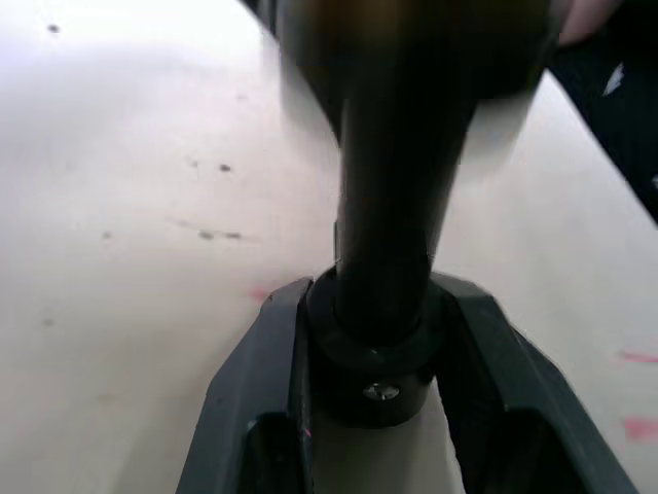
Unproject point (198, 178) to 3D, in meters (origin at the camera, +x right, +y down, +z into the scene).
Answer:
(-0.045, -0.023, 0.138)

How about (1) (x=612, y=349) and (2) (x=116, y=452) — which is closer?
(2) (x=116, y=452)

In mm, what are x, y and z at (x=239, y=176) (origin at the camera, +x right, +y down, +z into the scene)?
(-31, -24, 140)

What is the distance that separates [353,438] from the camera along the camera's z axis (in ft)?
0.278

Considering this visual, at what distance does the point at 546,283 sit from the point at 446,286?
0.061 meters

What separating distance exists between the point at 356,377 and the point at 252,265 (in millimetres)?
54

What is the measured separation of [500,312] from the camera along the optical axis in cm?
7.0

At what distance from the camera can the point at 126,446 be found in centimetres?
7.9

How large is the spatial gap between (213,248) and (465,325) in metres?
0.076

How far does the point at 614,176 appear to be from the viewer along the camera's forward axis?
0.170 m

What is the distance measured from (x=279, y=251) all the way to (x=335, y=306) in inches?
1.90

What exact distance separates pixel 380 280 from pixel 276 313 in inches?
0.85

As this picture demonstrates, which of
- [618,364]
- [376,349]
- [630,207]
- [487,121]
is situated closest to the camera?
[487,121]

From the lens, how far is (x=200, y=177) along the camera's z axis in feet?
0.453

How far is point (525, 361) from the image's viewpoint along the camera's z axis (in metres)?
0.062

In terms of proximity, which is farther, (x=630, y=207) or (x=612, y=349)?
(x=630, y=207)

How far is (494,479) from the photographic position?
0.210ft

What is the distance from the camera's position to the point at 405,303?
0.216 ft

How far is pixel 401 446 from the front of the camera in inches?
3.36

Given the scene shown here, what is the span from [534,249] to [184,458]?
11.6 cm

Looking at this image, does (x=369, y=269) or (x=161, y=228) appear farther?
(x=161, y=228)

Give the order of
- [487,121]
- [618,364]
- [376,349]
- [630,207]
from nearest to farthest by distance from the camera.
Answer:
[487,121] < [376,349] < [618,364] < [630,207]

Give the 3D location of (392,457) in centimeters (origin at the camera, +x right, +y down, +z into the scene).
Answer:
(1.3, 4.4, 8.4)
